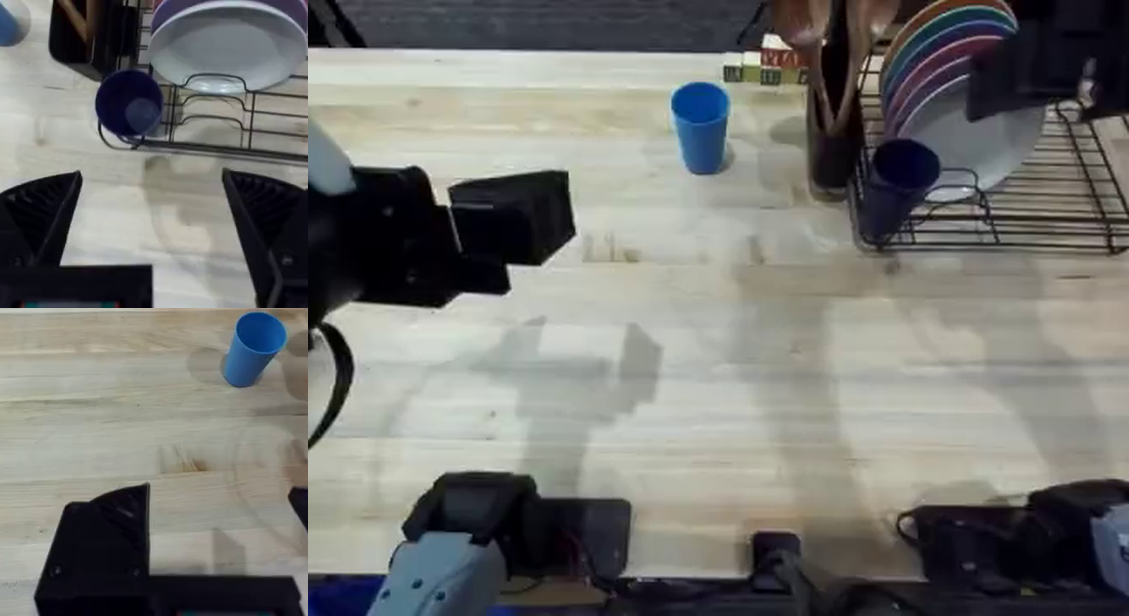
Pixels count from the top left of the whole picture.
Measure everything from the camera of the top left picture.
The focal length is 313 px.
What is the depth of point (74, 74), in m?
0.474
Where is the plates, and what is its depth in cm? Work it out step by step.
Pixel: (228, 43)
Opposite edges: (148, 47), (306, 47)
Span in the image = 306 - 148 = 158 px
Real span ≈ 17.0 cm
Distance = focal length · real span / span in the image = 313 · 17.0 / 158 = 33.7 cm
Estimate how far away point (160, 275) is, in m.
0.456
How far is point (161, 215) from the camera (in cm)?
45.8
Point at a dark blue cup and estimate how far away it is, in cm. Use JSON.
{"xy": [129, 104], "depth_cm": 43.9}
